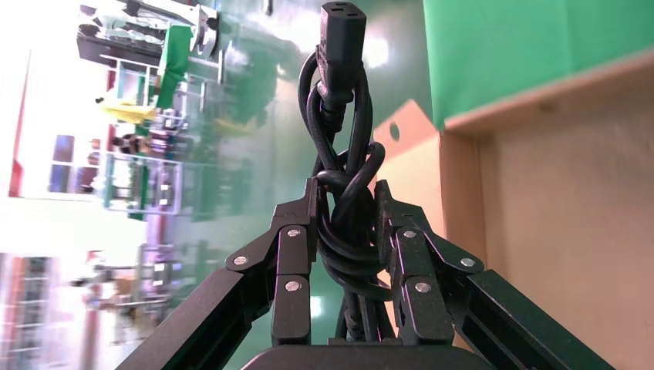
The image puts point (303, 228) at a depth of 124 mm.
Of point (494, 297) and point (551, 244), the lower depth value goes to point (494, 297).
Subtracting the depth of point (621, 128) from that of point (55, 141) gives 4813 mm.
